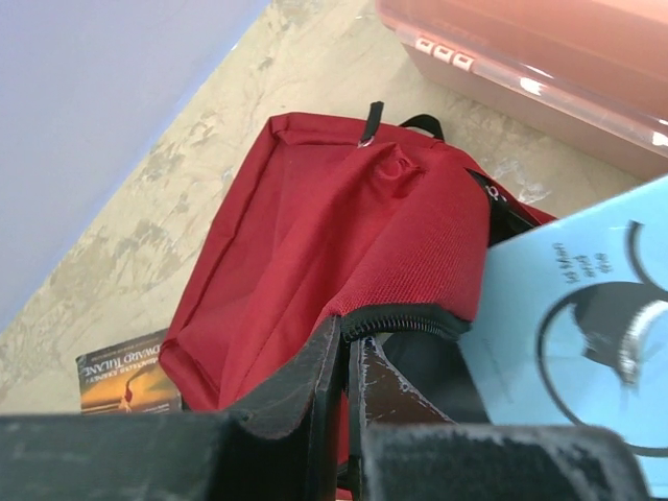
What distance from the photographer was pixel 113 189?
661 mm

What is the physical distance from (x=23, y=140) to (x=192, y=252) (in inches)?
8.99

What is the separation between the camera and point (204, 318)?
466 mm

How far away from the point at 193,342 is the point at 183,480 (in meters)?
0.452

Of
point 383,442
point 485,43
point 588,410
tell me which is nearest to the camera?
point 383,442

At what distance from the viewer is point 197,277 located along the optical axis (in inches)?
18.94

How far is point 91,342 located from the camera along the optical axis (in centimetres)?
60.9

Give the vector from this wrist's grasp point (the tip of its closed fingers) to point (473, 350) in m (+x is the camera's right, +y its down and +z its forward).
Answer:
(0.075, 0.033, 0.106)

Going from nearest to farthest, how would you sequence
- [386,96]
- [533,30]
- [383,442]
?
[383,442] < [533,30] < [386,96]

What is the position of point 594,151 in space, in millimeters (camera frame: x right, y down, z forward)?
(235, -89, 387)

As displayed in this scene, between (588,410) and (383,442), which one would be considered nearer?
(383,442)

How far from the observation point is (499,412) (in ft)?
0.800

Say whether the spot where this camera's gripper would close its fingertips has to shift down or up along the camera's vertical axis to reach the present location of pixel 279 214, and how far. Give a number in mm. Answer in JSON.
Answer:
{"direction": "up", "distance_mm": 61}

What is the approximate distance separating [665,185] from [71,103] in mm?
611

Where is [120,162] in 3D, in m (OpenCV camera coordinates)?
(-0.294, -0.122, 0.648)

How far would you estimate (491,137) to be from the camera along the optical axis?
452 millimetres

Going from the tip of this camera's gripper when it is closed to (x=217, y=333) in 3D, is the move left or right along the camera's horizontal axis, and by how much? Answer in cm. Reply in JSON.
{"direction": "left", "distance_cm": 11.8}

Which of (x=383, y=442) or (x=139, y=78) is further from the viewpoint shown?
(x=139, y=78)

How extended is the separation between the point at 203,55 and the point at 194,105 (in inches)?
2.67

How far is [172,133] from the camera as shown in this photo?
645 mm

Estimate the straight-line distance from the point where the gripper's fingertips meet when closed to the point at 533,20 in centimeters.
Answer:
25.9

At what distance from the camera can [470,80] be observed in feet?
1.323

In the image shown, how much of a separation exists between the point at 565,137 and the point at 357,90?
0.246m

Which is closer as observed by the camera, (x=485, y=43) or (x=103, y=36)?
(x=485, y=43)

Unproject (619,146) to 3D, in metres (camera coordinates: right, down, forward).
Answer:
(0.226, -0.082, 0.337)

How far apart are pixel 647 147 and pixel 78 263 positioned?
26.84 inches

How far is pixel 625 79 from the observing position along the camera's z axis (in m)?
0.274
